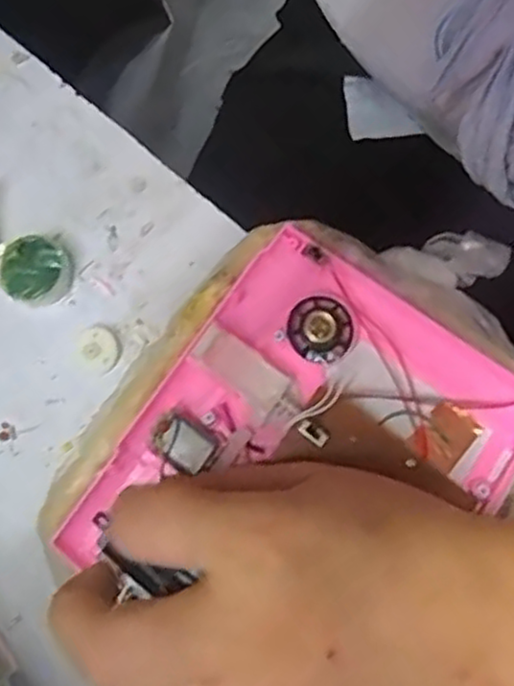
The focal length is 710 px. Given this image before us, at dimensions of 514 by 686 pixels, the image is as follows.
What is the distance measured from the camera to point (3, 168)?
369 mm

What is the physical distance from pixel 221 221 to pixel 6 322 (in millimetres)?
119

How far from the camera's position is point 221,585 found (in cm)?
21.8

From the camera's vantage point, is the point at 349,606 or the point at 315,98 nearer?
the point at 349,606

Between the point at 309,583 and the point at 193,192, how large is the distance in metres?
0.20

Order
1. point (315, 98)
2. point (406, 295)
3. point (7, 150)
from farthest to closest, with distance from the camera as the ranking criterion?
1. point (315, 98)
2. point (7, 150)
3. point (406, 295)

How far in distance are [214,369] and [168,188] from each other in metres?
0.11

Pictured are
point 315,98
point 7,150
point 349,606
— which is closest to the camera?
point 349,606

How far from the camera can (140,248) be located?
0.36m

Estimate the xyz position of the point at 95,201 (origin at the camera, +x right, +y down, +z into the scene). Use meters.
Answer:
(-0.085, -0.075, 0.362)

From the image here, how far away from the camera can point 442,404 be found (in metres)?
0.31

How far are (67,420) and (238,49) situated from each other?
65.2cm

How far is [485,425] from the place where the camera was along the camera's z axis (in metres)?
0.31

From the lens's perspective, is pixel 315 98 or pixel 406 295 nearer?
pixel 406 295

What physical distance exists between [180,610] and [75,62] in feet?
2.74

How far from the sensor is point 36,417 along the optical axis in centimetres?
34.4

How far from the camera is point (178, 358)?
0.30m

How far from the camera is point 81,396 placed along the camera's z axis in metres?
0.34

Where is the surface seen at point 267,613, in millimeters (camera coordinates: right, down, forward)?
(2, 73, 218)

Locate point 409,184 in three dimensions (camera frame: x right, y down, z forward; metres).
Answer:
(0.099, -0.104, 0.451)

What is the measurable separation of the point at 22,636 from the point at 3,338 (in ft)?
0.43

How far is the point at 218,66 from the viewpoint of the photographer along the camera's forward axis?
0.86 m
